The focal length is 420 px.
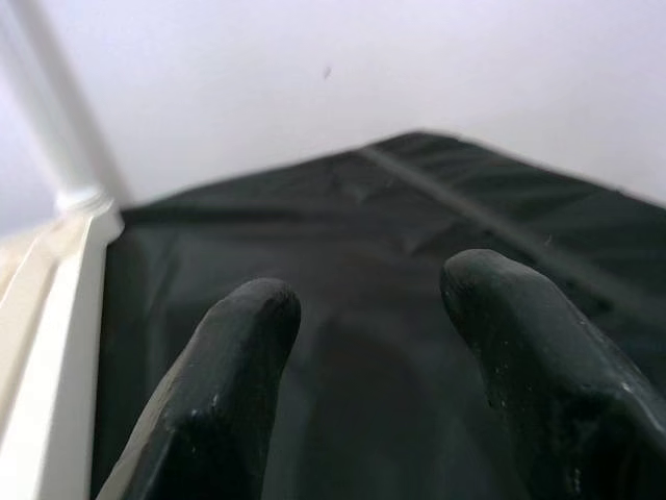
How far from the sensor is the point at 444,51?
538 mm

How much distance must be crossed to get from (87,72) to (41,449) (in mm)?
438

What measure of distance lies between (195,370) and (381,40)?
53.8 centimetres

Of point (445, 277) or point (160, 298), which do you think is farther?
point (160, 298)

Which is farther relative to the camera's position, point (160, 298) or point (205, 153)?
point (205, 153)

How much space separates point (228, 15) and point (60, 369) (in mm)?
420

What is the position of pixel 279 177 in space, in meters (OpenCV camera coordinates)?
(-0.067, -0.083, 0.520)

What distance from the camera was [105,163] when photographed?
51.2 cm

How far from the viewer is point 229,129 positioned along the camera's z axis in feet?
1.73

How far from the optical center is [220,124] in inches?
20.58

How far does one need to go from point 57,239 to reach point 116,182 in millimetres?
163

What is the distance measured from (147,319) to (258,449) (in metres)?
0.23

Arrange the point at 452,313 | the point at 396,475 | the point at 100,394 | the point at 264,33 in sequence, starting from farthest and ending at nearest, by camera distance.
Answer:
1. the point at 264,33
2. the point at 100,394
3. the point at 396,475
4. the point at 452,313

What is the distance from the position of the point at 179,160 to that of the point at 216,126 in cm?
6.4

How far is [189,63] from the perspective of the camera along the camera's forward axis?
493 mm

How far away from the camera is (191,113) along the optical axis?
1.679 feet

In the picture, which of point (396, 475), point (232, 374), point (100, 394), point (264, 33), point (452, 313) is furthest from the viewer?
point (264, 33)

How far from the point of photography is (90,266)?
338mm

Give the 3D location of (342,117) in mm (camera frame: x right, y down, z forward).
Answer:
(12, -165, 547)

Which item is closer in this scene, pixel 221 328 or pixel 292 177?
pixel 221 328

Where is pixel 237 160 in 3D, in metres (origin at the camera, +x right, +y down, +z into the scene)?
(-0.123, -0.107, 0.541)

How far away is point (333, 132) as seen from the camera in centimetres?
55.2

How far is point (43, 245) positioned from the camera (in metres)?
0.38
